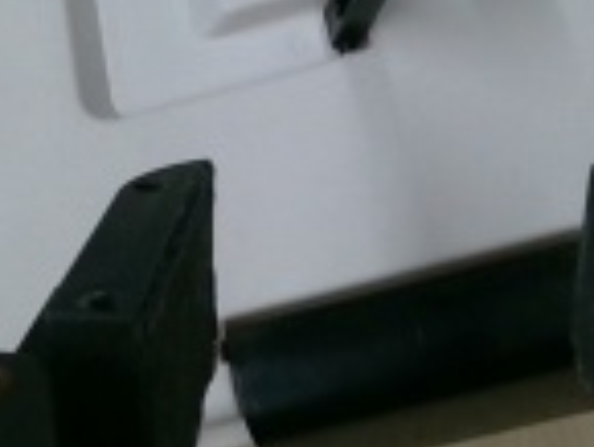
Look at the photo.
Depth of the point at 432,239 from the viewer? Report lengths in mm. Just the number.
161
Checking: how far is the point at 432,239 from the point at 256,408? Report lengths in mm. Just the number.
43
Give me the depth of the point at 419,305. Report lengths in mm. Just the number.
159
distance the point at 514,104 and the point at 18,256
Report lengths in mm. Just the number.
98
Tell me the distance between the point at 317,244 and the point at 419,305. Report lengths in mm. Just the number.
22
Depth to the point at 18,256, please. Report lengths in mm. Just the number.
172
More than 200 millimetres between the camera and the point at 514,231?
no
